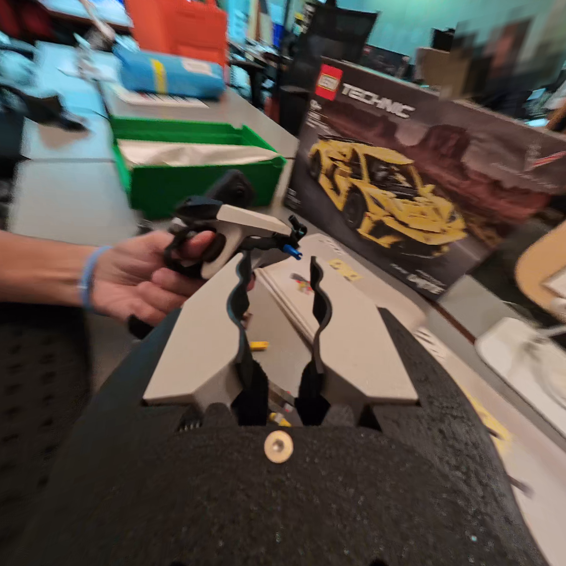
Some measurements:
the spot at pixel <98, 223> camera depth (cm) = 40.0
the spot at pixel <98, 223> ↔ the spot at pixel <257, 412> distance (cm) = 40.0
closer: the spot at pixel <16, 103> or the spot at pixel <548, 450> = spot at pixel <548, 450>
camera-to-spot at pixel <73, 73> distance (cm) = 88.5
